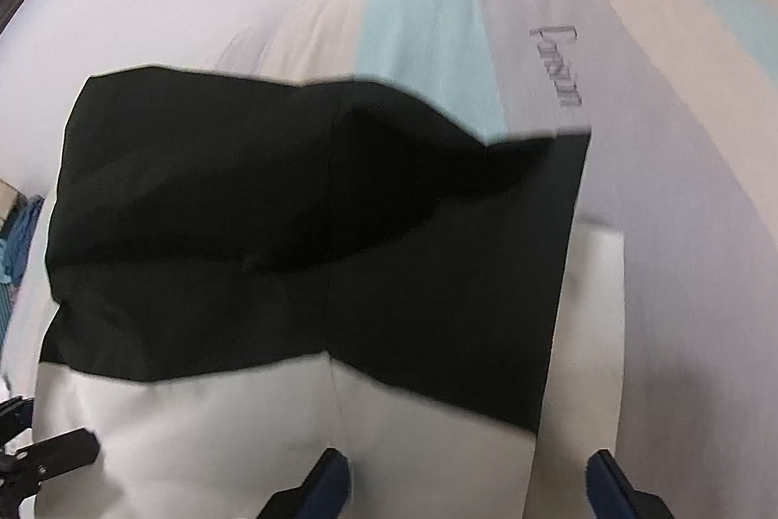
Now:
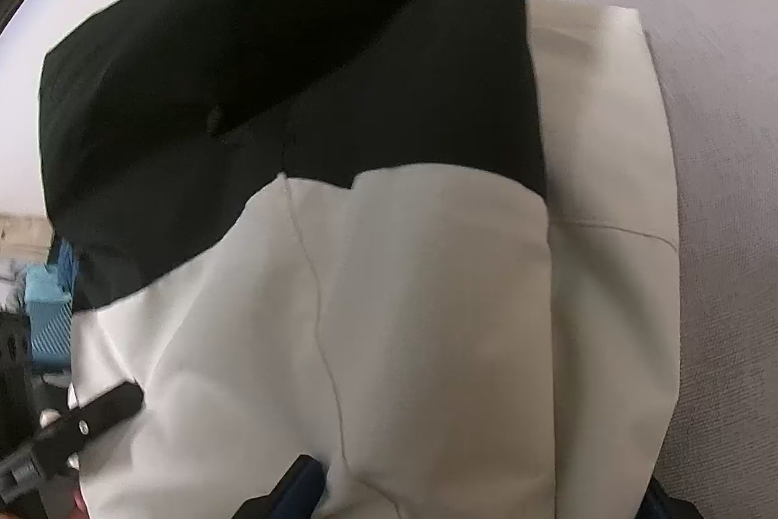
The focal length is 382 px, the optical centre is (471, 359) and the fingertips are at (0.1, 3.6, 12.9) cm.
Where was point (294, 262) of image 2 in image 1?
[330, 437]
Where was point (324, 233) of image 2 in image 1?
[361, 423]
